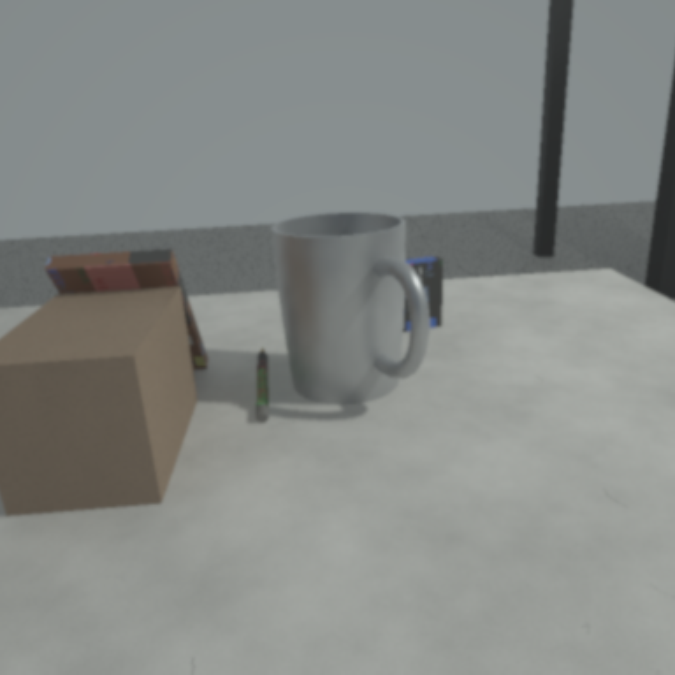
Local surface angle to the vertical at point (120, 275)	32 deg
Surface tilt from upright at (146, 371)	0 deg
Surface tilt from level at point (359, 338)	87 deg
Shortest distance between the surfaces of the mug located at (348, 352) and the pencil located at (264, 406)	1.5 centimeters
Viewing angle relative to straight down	69 deg
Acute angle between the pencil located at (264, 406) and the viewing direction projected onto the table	5 deg
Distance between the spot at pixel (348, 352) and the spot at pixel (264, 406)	5.6 centimeters
